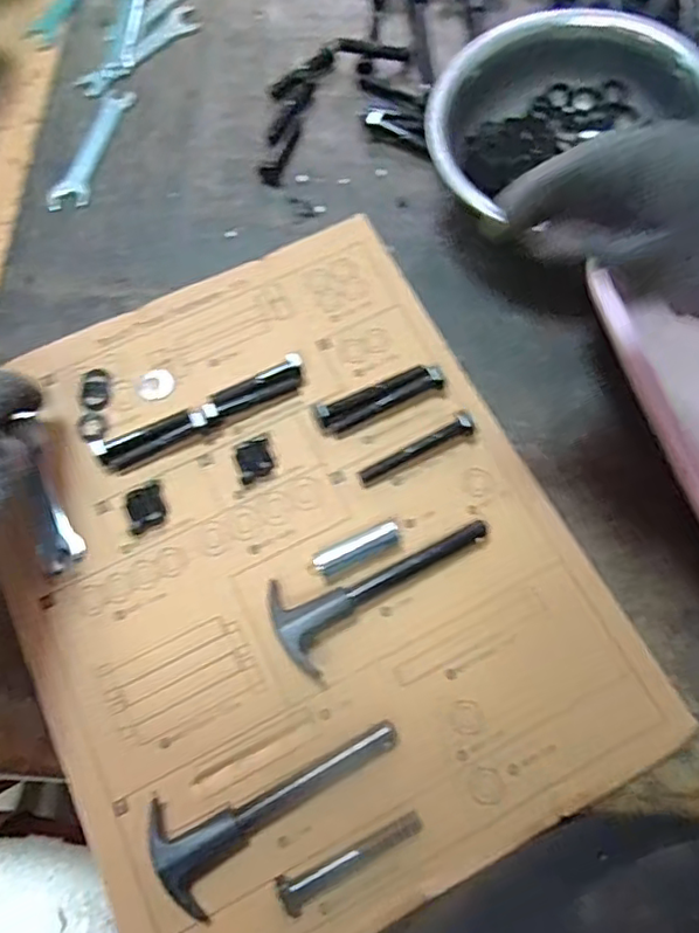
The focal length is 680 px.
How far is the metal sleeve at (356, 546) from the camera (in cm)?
38.6
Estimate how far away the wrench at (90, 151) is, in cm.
49.5
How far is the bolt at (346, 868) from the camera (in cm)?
33.4
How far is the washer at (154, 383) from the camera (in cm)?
42.4
